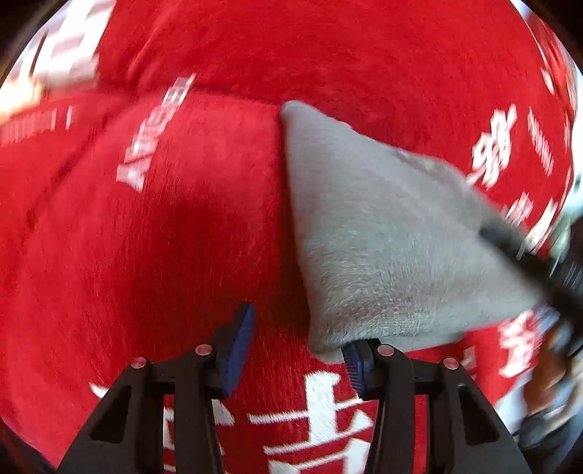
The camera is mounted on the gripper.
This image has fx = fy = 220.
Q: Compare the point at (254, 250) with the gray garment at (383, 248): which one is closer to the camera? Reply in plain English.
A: The point at (254, 250) and the gray garment at (383, 248) differ in depth, and the closer of them is the gray garment at (383, 248).
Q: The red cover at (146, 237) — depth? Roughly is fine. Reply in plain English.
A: The estimated depth of the red cover at (146, 237) from the camera is 14 centimetres.
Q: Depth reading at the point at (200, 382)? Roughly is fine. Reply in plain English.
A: The camera sees the point at (200, 382) at a depth of 7 centimetres.
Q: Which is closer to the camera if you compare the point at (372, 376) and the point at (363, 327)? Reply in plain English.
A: Depth-wise, of the point at (372, 376) and the point at (363, 327), the nearer is the point at (372, 376).
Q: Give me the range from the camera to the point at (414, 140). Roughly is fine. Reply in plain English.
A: The point at (414, 140) sits 30 centimetres from the camera.
